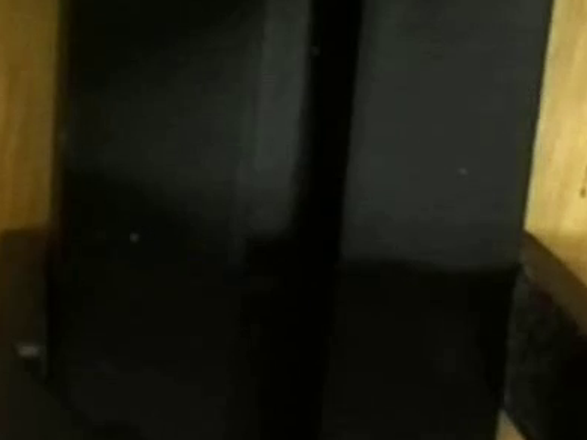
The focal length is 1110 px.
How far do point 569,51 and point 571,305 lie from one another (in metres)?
0.046

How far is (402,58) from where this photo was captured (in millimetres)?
145

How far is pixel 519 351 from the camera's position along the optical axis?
160 millimetres

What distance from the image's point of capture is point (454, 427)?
16.3cm

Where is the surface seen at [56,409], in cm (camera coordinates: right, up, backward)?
(-2.4, -1.9, -10.9)

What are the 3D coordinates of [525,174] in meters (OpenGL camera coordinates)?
(0.029, 0.006, -0.155)

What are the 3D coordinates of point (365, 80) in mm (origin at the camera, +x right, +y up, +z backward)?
(9, 18, -145)

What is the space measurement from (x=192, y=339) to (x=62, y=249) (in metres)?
0.022

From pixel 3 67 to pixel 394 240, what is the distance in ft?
0.196

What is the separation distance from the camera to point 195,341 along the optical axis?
149 millimetres

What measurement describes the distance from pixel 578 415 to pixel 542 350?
0.038ft

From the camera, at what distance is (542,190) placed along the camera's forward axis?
0.181 metres

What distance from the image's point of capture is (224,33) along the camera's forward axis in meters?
0.139

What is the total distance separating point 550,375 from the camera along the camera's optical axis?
0.152 meters

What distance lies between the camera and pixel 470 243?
15.6cm

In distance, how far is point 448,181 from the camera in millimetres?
152

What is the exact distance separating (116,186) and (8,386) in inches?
1.36
